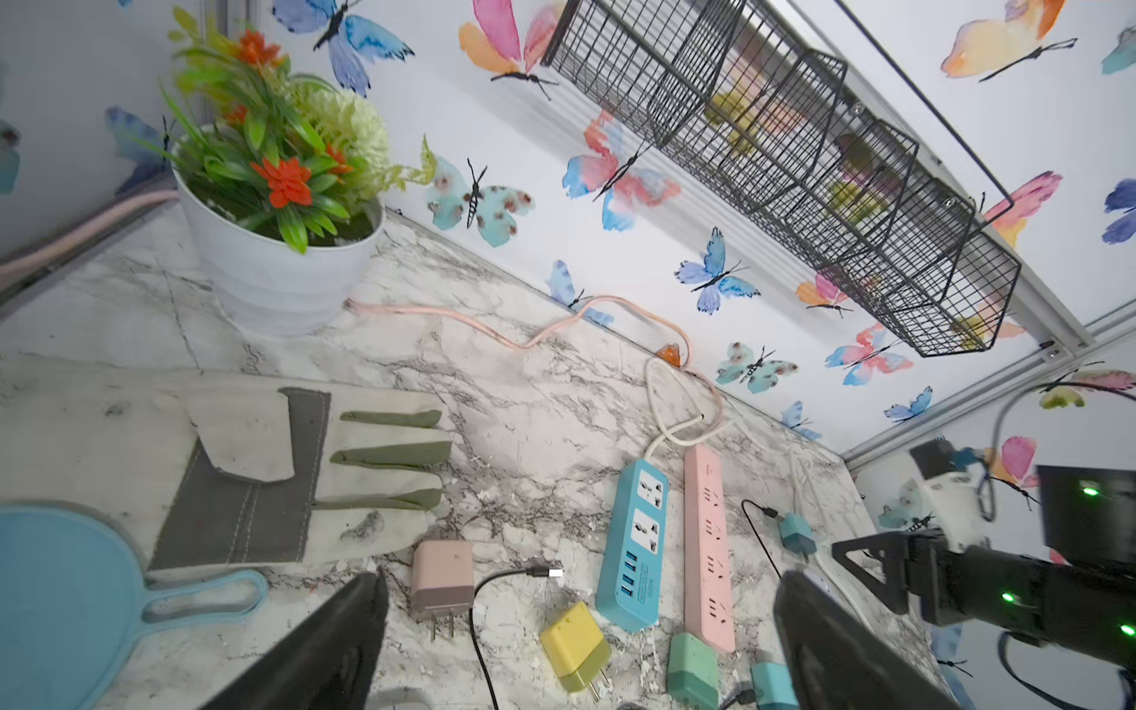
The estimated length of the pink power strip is 0.219m.
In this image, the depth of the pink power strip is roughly 0.449m.
